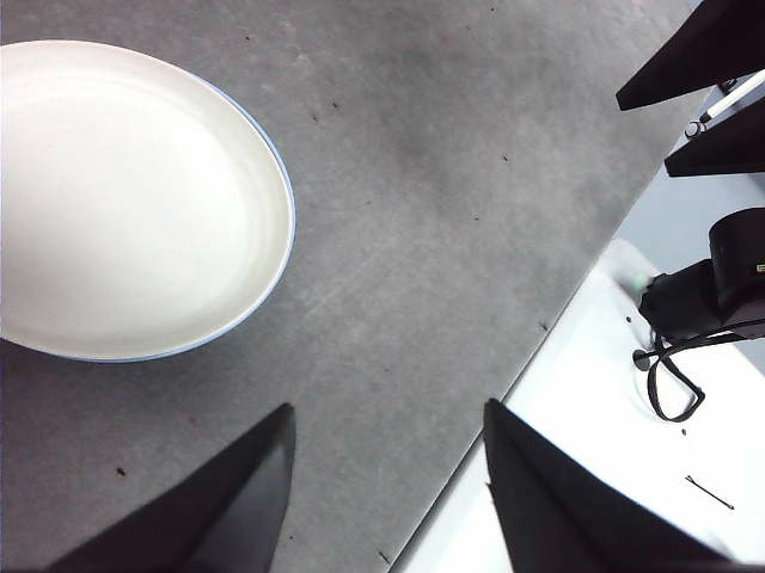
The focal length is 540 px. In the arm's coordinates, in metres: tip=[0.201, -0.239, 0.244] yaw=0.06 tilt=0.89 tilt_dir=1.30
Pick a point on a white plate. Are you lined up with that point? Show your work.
White plate: at (126, 197)
Going straight down, the gripper lands at: (246, 505)
Gap right in the picture ≈ -0.094 m
Gap up in the picture ≈ 0.164 m
Picture right, in the arm's axes = (cos(yaw), sin(yaw)) = (cos(0.06), sin(0.06)) = (0.998, 0.060)
Picture up, in the arm's axes = (-sin(yaw), cos(yaw)) = (-0.060, 0.998)
Move = gap right × picture right + gap up × picture up = -0.094 × (0.998, 0.060) + 0.164 × (-0.060, 0.998) = (-0.104, 0.158) m
New position = tip + move = (0.201, -0.239) + (-0.104, 0.158) = (0.097, -0.081) m
Distance to move = √((-0.104)² + 0.158²) = 0.189 m
Lined up (within 0.02 m)? 0.189 ≥ 0.02, so no
